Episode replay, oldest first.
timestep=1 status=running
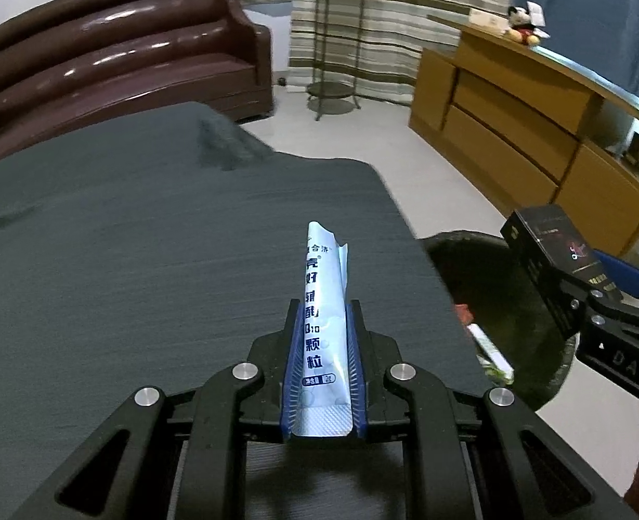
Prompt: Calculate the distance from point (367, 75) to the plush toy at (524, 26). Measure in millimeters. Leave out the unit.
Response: 1097

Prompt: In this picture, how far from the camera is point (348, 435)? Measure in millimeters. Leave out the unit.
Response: 88

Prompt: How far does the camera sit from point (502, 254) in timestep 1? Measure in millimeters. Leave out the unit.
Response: 368

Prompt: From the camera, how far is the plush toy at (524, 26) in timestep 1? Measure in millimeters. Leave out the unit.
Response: 837

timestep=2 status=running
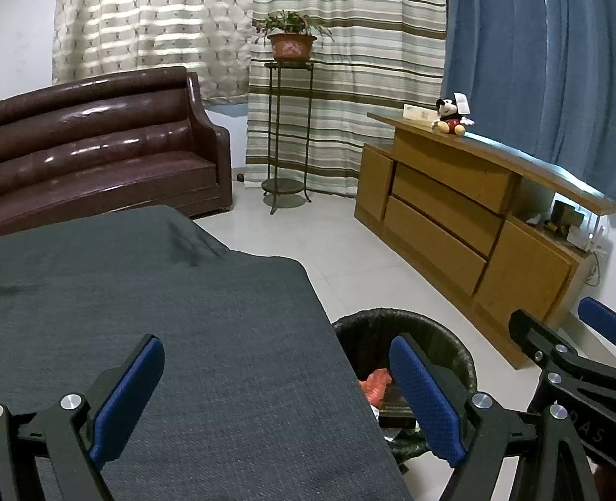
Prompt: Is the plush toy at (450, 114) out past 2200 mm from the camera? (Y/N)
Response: N

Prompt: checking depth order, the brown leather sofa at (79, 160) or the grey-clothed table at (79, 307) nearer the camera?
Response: grey-clothed table

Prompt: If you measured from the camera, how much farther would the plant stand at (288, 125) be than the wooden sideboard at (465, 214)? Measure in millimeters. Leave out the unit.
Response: 888

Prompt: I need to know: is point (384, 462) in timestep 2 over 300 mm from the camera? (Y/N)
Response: N

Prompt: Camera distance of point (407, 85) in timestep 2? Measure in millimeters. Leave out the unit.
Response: 1695

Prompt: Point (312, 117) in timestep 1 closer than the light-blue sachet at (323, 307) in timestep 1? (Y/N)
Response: N

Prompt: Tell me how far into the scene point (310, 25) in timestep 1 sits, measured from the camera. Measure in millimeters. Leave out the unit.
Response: 1638

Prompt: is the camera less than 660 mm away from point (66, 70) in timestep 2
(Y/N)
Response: N

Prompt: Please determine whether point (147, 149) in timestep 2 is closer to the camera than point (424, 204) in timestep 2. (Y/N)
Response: N

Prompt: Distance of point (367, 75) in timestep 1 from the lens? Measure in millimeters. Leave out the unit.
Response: 1769

